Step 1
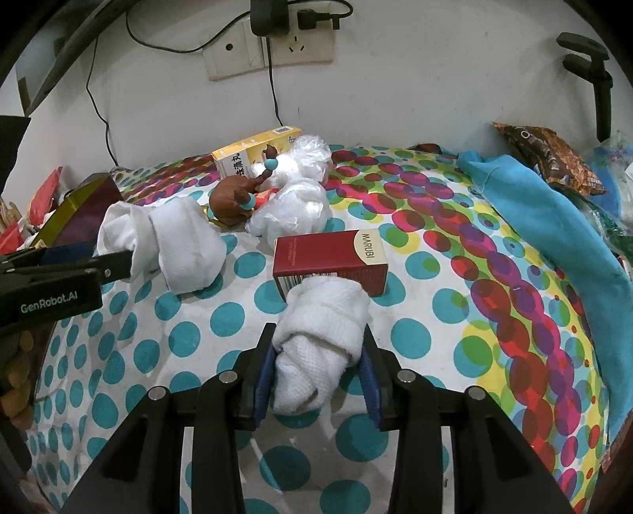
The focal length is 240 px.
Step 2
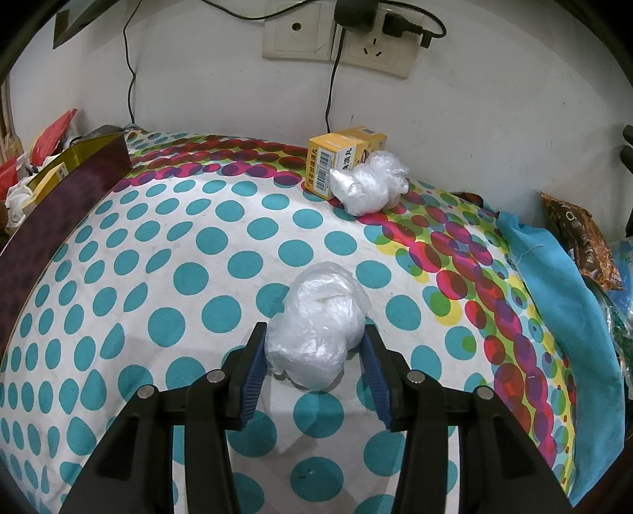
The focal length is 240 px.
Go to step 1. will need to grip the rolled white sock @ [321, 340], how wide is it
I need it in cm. 3.4 cm
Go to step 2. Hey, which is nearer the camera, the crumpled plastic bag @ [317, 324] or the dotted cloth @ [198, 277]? Should be the crumpled plastic bag.
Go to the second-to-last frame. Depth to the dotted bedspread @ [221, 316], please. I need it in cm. It's 14.1 cm away.
